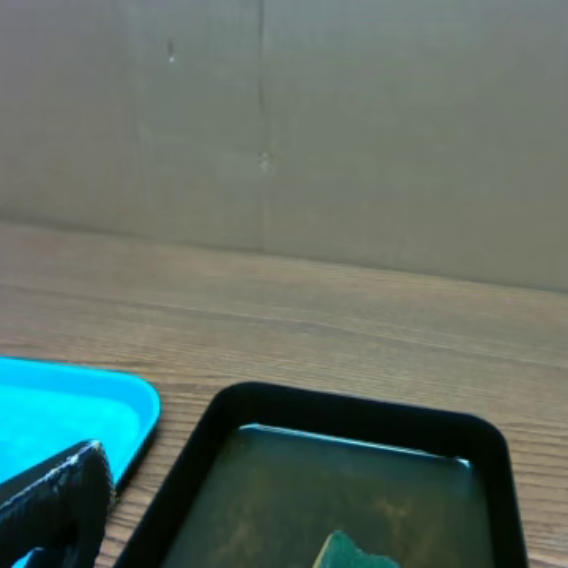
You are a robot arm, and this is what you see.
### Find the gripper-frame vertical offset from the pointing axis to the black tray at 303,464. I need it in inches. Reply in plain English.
Go 6.9 in down.

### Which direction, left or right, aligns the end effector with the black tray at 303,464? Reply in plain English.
Looks like left.

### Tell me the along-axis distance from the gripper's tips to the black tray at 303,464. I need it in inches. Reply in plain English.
The black tray at 303,464 is 7.1 in ahead.

